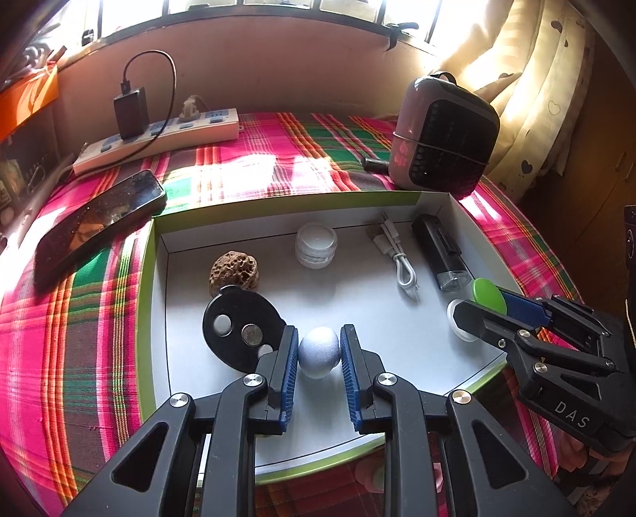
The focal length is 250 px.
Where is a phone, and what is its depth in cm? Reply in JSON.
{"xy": [138, 198], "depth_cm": 16.8}
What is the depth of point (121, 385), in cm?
9.3
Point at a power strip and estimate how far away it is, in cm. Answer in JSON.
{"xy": [213, 126], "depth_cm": 24.6}
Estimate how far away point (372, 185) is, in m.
0.241
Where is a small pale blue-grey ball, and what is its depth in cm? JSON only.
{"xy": [318, 348], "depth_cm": 10.5}
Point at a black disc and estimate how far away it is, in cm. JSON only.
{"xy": [246, 309], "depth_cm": 11.2}
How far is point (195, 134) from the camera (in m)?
0.243
